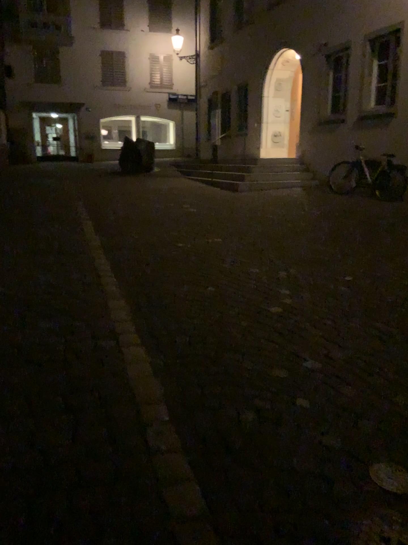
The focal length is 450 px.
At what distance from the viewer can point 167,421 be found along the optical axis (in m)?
2.17

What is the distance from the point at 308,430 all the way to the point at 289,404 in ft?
0.70

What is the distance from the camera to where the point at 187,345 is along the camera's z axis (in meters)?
2.95

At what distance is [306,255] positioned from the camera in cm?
498

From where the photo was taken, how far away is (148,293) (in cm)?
386

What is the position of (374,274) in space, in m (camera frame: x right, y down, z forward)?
(1.65, 0.08, 4.38)

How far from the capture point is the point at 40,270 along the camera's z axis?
4309mm

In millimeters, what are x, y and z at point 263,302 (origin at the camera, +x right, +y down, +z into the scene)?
(488, 289, 3660)

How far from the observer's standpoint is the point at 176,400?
2.36 meters

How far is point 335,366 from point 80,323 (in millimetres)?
1729

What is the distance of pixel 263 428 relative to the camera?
2.13m

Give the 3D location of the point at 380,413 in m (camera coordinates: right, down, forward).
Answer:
(0.88, 0.72, 2.24)

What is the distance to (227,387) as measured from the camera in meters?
2.46

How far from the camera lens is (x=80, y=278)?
4.13m

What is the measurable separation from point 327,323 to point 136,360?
143cm
